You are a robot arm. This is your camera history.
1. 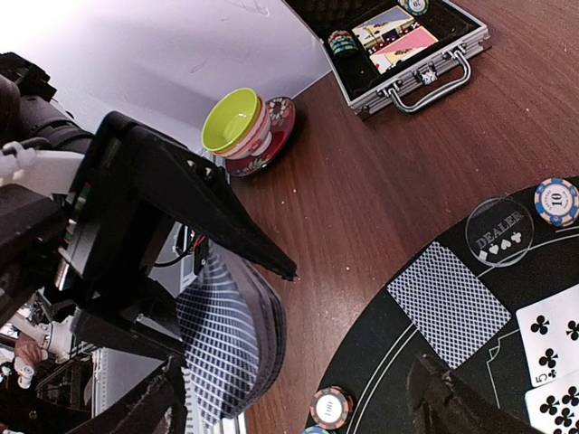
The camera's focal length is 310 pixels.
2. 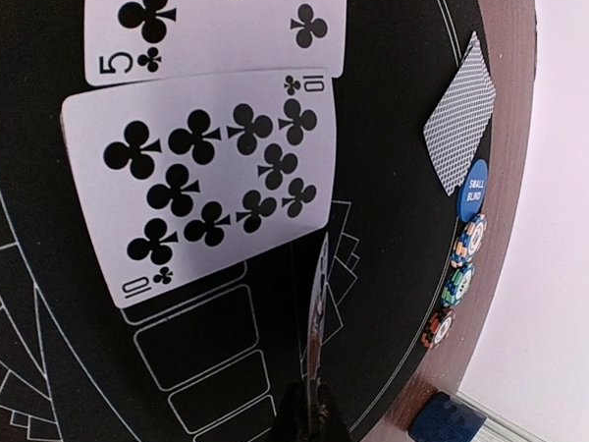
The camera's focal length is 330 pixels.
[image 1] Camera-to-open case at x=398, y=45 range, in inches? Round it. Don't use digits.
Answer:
fourteen inches
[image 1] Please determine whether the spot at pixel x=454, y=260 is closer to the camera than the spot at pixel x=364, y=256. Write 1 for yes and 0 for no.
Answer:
1
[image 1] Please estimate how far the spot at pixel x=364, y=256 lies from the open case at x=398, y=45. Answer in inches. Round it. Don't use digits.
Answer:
eleven inches
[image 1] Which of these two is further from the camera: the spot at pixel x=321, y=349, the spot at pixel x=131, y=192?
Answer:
the spot at pixel x=321, y=349
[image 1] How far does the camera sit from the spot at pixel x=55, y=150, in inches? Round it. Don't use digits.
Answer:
five inches
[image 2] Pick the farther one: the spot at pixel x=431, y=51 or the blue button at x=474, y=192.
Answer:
the blue button at x=474, y=192
